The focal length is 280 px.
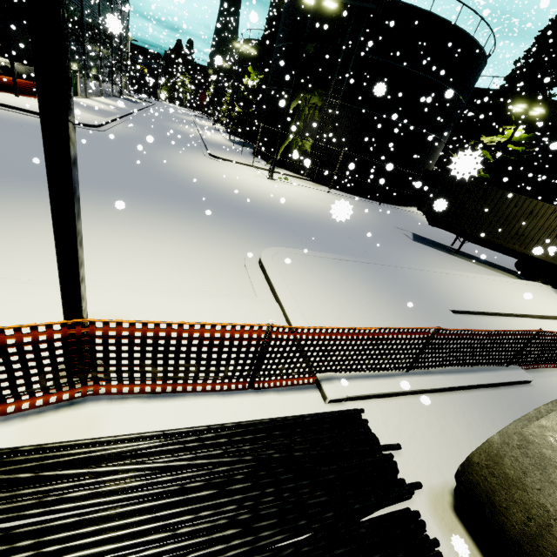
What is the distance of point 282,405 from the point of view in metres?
3.99

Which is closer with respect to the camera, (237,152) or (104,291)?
(104,291)

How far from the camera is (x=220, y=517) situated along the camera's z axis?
2602 millimetres

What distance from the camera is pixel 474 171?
1707 mm

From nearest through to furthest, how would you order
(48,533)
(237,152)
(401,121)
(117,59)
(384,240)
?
(48,533) < (384,240) < (401,121) < (237,152) < (117,59)

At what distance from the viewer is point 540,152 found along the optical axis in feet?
91.6

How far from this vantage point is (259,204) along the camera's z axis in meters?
13.6

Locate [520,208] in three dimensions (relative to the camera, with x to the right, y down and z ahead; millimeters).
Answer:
(11722, -3388, 13469)

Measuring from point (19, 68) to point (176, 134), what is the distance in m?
11.8

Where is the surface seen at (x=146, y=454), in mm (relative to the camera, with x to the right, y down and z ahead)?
(-1406, 1879, 2969)

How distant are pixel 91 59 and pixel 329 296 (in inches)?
1797

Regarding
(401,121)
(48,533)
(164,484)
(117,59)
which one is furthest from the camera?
(117,59)

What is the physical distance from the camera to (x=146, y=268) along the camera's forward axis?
6.21 m

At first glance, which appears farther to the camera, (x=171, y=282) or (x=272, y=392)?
(x=171, y=282)

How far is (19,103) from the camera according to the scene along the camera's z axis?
17719mm

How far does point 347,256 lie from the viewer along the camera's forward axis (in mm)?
9648

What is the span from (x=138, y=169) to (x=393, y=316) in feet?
41.9

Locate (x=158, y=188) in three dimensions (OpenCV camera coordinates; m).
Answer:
(-4.90, -3.69, 11.40)

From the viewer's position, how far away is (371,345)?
14.2 feet

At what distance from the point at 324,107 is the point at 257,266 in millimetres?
19533

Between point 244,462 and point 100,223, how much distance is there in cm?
715

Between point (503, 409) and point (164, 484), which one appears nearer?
point (164, 484)

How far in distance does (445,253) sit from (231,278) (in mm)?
13299
